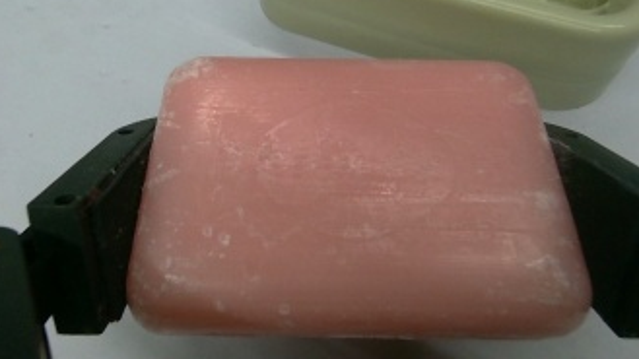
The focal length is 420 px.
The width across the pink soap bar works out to 1.9 in.
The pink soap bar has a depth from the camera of 2.6 in.
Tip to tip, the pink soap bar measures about 2.8 in.
